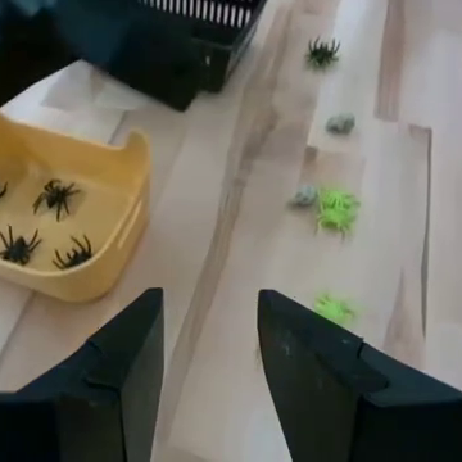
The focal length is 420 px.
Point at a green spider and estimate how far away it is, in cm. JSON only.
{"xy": [331, 307], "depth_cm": 24.0}
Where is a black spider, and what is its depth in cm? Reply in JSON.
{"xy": [21, 248], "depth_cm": 26.6}
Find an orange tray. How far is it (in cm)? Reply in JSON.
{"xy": [32, 154], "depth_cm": 29.5}
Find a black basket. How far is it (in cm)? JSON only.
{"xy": [220, 21], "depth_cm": 37.8}
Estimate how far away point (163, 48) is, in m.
0.149
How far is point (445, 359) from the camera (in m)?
0.223
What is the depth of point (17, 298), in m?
0.254
